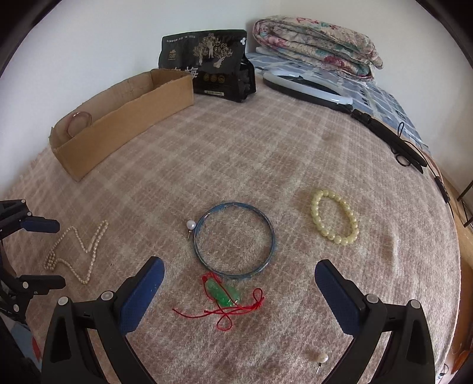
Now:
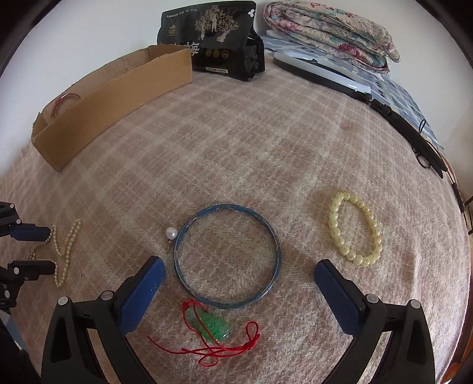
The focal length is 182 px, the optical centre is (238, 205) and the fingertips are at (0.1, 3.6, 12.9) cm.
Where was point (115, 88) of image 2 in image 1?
[126, 112]
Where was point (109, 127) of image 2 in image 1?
[124, 144]
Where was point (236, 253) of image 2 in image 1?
[242, 237]
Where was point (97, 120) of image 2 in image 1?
[112, 139]
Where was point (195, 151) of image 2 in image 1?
[204, 164]
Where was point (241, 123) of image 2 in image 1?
[239, 140]
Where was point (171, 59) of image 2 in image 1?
[175, 86]
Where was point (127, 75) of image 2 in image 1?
[137, 100]
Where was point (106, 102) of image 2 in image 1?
[119, 123]
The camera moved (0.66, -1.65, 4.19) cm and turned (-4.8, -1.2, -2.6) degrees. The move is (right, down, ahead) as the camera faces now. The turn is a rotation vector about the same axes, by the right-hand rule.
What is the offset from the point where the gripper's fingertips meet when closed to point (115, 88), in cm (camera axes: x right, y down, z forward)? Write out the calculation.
Same point in image 1: (126, 112)
Lens distortion: too large to triangulate
Estimated depth: about 14.8 cm
Right of the camera: about -14.8 cm
Down from the camera: about -14.1 cm
From the fingertips = (right, down, depth) - fingertips = (-14.8, -14.1, 14.8) - (0.1, 3.6, 12.9) = (-14.9, -17.7, 1.9) cm
Between the fingers? no
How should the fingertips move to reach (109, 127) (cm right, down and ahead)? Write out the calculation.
Same point in image 1: (124, 144)
Lens distortion: too large to triangulate
Estimated depth: about 18.3 cm
Right of the camera: about -17.3 cm
Down from the camera: about -10.5 cm
From the fingertips = (right, down, depth) - fingertips = (-17.3, -10.5, 18.3) - (0.1, 3.6, 12.9) = (-17.4, -14.1, 5.4) cm
Between the fingers? no
